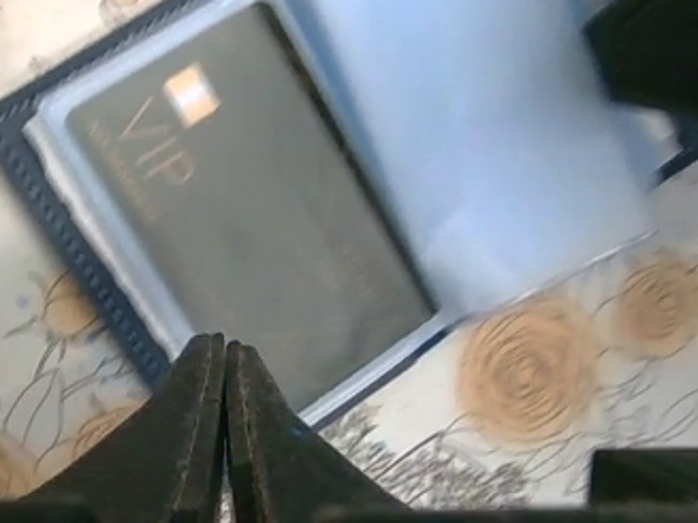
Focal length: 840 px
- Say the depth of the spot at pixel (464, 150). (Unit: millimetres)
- ~213 mm
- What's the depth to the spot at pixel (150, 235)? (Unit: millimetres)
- ~192 mm
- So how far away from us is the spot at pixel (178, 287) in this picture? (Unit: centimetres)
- ~19.5 cm
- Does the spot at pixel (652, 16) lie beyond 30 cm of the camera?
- No
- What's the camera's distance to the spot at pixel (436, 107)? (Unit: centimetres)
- ~21.0 cm
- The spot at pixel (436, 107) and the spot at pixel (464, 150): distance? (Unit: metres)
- ~0.013 m
